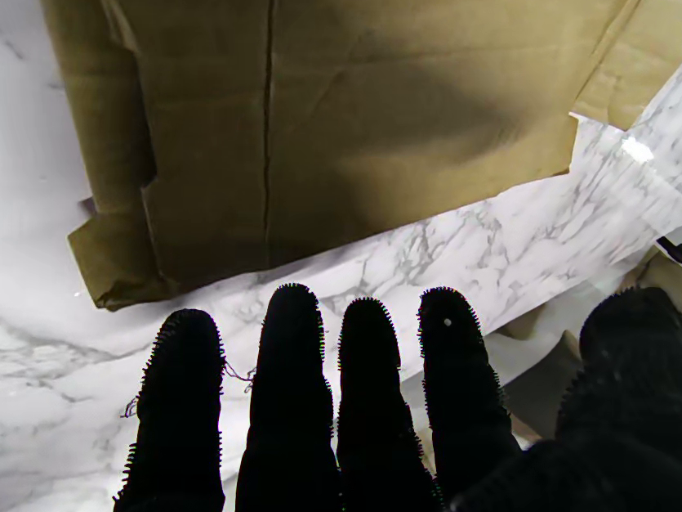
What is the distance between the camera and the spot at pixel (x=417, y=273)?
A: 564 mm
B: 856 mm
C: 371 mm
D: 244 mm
D
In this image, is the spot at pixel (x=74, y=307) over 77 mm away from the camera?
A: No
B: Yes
B
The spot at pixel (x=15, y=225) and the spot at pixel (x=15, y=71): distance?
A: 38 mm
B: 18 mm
A
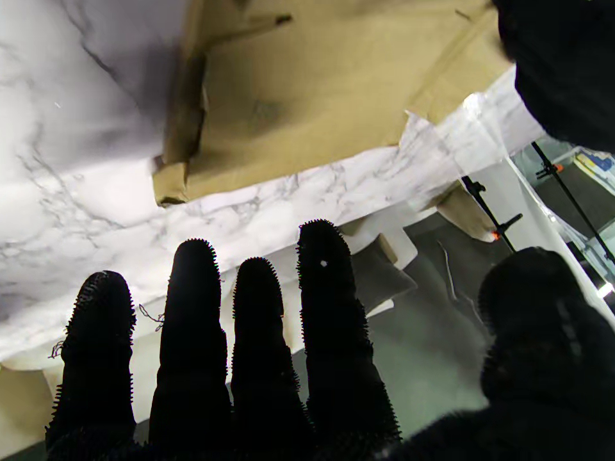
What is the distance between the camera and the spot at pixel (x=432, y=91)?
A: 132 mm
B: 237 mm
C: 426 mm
B
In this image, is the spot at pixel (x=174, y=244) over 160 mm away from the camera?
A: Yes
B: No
A
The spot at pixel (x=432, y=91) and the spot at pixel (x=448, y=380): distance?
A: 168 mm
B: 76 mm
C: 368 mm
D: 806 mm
D
